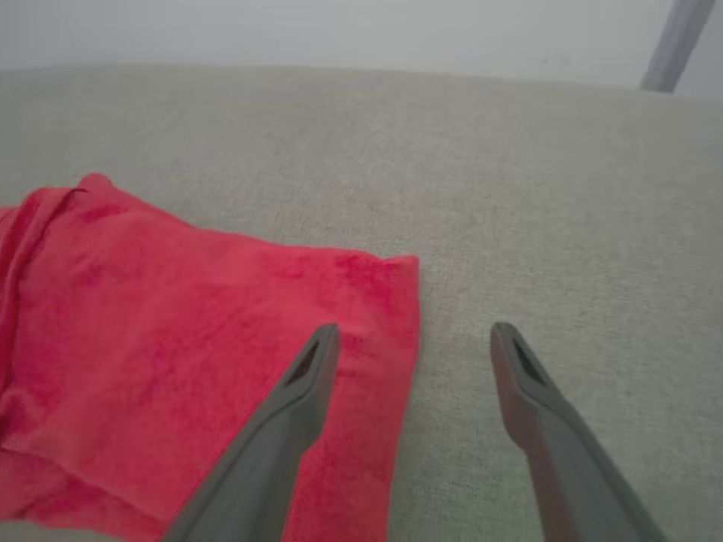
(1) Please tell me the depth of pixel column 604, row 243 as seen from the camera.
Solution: 199 mm
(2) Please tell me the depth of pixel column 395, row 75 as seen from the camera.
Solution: 342 mm
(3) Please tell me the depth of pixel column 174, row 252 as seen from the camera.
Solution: 172 mm
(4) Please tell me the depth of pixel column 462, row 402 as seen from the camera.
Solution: 161 mm
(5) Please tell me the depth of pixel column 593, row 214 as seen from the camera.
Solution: 212 mm
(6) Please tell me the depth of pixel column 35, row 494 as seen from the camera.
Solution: 156 mm
